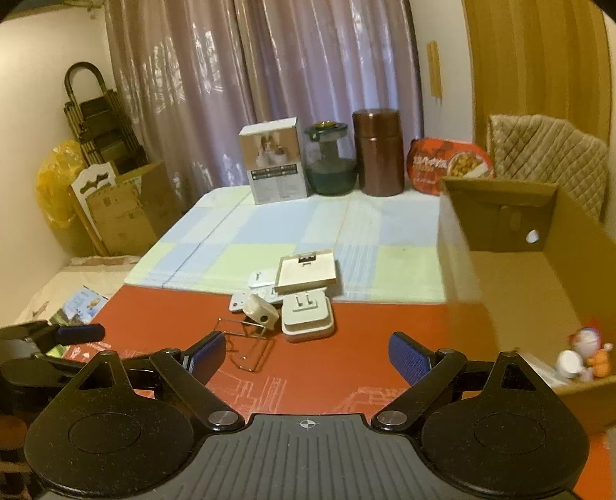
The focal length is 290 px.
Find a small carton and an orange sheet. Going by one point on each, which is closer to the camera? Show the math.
Small carton: at (270, 144), depth ≈ 59.8 cm
Orange sheet: at (347, 374), depth ≈ 29.8 cm
Comparison: 29.8 < 59.8
Closer: orange sheet
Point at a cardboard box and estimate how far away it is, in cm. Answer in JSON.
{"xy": [133, 212], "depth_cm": 110.5}
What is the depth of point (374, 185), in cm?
61.9
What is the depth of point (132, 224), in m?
1.140
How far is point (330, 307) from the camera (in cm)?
35.8
